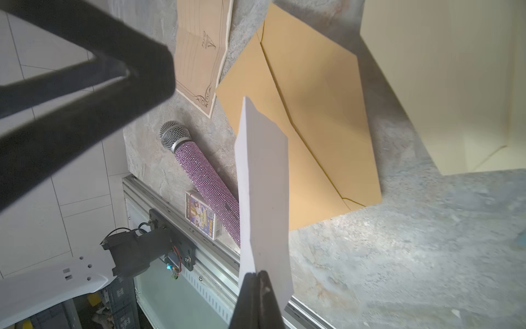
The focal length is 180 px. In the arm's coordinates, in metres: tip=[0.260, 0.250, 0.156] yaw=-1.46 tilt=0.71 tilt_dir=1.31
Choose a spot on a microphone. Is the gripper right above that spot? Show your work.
Microphone: at (174, 134)
Where the gripper would land: (336, 200)
Offset right in the image: about -0.255 m
Offset up in the image: about 0.063 m
Image right, in the arm's axes = (cos(yaw), sin(yaw)) = (cos(-1.46), sin(-1.46)) = (0.111, -0.994)
Image up, in the arm's axes = (-sin(yaw), cos(yaw)) = (0.994, 0.111)
Move = offset right * image right + offset up * image up = -0.255 * (0.111, -0.994) + 0.063 * (0.994, 0.111) = (0.034, 0.260) m
New position = tip + move = (0.260, 0.250) + (0.034, 0.260) = (0.294, 0.510) m
Distance to move = sqrt(0.034^2 + 0.260^2) = 0.262 m
Lined up (within 0.02 m)? 0.262 >= 0.02, so no
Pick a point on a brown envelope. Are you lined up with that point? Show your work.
Brown envelope: at (296, 74)
Where the gripper would land: (336, 200)
Offset right in the image: about -0.053 m
Offset up in the image: about 0.127 m
Image right, in the arm's axes = (cos(yaw), sin(yaw)) = (cos(-1.46), sin(-1.46)) = (0.111, -0.994)
Image up, in the arm's axes = (-sin(yaw), cos(yaw)) = (0.994, 0.111)
Move = offset right * image right + offset up * image up = -0.053 * (0.111, -0.994) + 0.127 * (0.994, 0.111) = (0.120, 0.067) m
New position = tip + move = (0.260, 0.250) + (0.120, 0.067) = (0.380, 0.317) m
Distance to move = sqrt(0.120^2 + 0.067^2) = 0.137 m
Lined up (within 0.02 m)? 0.137 >= 0.02, so no
